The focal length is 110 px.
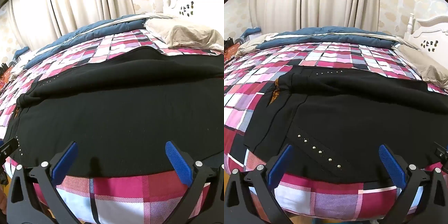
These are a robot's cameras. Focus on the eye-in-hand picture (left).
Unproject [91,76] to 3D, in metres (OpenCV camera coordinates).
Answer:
(-0.043, -0.071, 0.204)

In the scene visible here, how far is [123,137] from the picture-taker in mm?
139

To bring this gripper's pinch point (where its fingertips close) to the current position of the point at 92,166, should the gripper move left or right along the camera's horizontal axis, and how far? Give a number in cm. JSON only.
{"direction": "left", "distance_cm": 4.0}

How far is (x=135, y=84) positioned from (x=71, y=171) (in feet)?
0.607

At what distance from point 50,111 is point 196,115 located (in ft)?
0.920

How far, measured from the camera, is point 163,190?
85 mm

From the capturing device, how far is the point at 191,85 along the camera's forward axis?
0.160 m

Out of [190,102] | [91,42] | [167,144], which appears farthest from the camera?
[91,42]

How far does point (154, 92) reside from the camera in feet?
0.566

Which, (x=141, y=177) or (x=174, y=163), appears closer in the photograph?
(x=174, y=163)

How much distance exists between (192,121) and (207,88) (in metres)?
0.095

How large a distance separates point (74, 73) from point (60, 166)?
219mm

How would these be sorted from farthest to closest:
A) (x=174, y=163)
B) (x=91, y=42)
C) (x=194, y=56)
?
(x=91, y=42) → (x=194, y=56) → (x=174, y=163)

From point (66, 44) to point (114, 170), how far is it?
0.920 meters

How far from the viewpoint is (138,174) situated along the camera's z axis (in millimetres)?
106

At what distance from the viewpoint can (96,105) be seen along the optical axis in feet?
0.609

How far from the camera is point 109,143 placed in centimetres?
13.8

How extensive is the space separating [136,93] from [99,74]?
8.3cm

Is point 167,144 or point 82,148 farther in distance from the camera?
point 82,148

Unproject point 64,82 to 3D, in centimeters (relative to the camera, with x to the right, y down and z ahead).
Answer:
(-10.9, -6.6, 22.0)

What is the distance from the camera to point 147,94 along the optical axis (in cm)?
17.4

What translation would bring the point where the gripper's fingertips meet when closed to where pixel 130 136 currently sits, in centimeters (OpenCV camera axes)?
(1.1, -0.3, 0.8)

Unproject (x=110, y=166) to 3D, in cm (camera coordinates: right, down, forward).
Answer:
(-0.3, 6.7, 11.9)

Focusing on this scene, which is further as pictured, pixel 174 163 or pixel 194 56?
pixel 194 56

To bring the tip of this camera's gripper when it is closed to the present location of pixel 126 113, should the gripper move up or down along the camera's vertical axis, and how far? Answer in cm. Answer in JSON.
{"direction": "up", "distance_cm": 3.4}

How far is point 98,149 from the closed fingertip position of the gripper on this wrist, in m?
0.036

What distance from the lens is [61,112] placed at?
198mm
